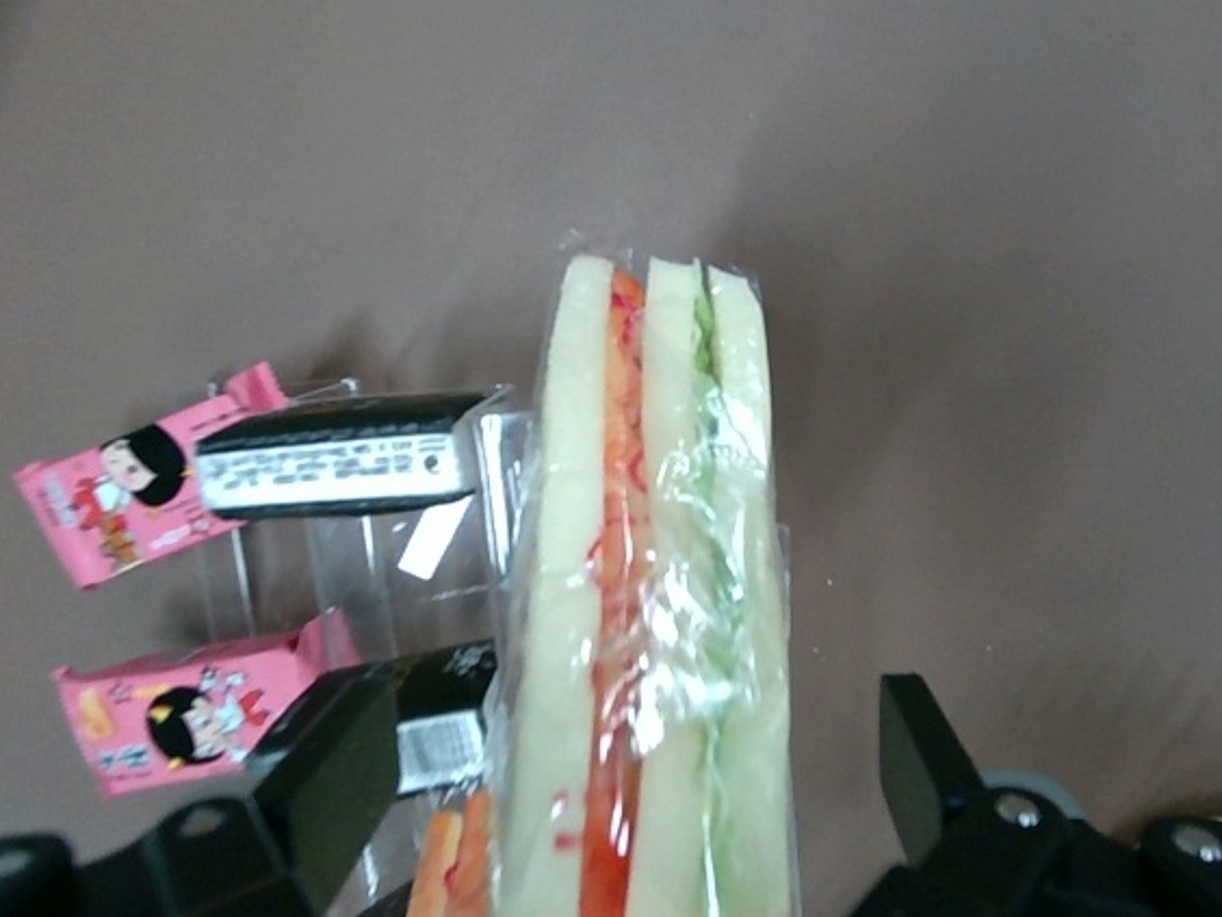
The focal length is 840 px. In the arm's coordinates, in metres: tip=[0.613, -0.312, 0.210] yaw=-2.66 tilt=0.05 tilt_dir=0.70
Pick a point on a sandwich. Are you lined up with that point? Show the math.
Sandwich: pixel (646, 636)
Going straight down, the gripper lands at: (646, 684)
Offset right in the image ~ 0.000 m
Offset up in the image ~ 0.010 m
Image right, in the arm's axes = (cos(yaw), sin(yaw)) = (cos(-2.66), sin(-2.66)) = (-0.886, -0.463)
Image up, in the arm's axes = (-sin(yaw), cos(yaw)) = (0.463, -0.886)
Move = offset right * image right + offset up * image up = 0.000 * (-0.886, -0.463) + 0.010 * (0.463, -0.886) = (0.005, -0.009) m
New position = tip + move = (0.613, -0.312) + (0.005, -0.009) = (0.618, -0.321) m
Distance to move = sqrt(0.005**2 + (-0.009)**2) = 0.010 m
Lined up (within 0.02 m)? 0.010 < 0.02, so yes
